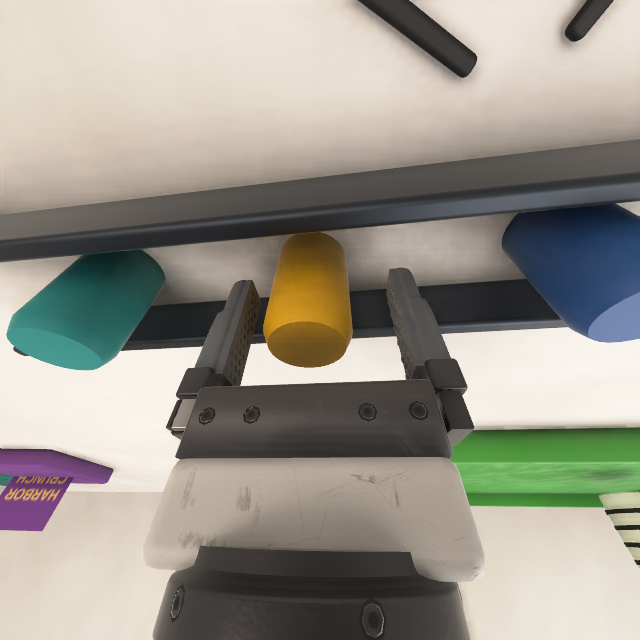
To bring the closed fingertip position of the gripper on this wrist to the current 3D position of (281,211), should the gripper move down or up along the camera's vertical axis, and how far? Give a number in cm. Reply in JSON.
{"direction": "up", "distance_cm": 2.2}

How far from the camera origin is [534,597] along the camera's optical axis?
0.908 metres

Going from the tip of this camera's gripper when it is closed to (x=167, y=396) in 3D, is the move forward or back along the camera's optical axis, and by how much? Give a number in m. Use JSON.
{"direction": "forward", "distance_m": 0.165}

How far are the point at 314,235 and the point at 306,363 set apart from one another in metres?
0.066

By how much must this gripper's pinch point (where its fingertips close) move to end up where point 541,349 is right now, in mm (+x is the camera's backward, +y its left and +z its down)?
(-79, -189, 43)

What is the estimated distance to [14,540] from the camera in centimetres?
120.7

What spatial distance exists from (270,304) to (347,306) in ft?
0.111

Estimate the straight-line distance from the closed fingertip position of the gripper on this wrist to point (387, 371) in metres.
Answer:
0.146

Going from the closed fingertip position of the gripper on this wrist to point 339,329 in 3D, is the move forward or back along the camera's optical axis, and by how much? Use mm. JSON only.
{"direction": "back", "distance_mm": 32}

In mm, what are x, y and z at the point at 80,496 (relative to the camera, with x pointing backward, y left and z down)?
(-1304, 1284, 946)

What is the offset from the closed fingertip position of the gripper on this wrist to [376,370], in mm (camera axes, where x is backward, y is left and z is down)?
(-110, -55, 68)

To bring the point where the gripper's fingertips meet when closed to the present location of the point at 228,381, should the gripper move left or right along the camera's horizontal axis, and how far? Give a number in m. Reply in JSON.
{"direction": "left", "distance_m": 0.036}

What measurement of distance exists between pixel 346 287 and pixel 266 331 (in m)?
0.043

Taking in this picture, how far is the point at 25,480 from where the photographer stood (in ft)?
1.779

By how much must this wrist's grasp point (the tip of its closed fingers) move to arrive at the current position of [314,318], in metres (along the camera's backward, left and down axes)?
(0.037, 0.002, 0.017)

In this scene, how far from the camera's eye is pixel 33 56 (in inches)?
3.32

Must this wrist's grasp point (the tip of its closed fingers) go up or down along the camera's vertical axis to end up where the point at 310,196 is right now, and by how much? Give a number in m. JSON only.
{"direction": "up", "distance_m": 0.031}

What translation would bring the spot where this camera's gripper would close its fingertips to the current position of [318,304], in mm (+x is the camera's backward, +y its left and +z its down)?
(34, 1, 12)

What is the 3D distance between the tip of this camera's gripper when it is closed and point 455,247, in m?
0.079

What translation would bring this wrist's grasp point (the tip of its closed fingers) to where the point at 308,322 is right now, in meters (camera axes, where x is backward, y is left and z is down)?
(0.037, 0.005, 0.019)
